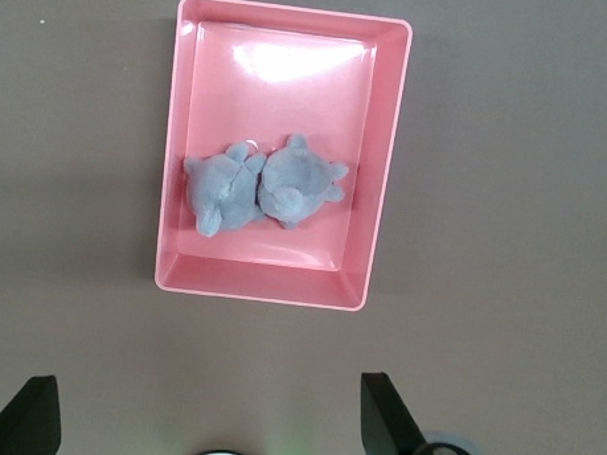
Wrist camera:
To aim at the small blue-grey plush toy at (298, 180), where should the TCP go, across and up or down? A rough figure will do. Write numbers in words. eight centimetres right and three centimetres up
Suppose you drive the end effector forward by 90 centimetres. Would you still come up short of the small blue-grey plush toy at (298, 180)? no
